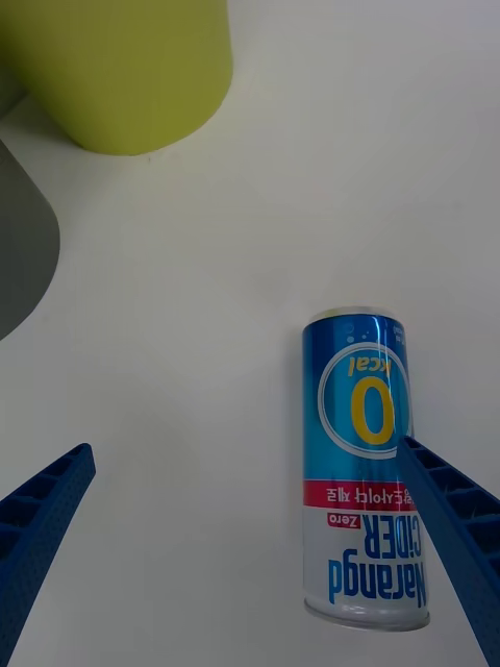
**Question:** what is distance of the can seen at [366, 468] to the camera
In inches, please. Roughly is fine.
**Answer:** 7 in

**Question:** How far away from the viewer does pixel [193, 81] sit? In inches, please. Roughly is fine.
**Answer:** 11 in

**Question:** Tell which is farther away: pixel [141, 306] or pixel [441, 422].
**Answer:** pixel [141, 306]

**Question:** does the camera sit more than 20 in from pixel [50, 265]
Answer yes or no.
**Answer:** no

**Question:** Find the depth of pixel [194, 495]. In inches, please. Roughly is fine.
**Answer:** 9 in

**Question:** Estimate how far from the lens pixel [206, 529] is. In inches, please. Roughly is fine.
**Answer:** 9 in

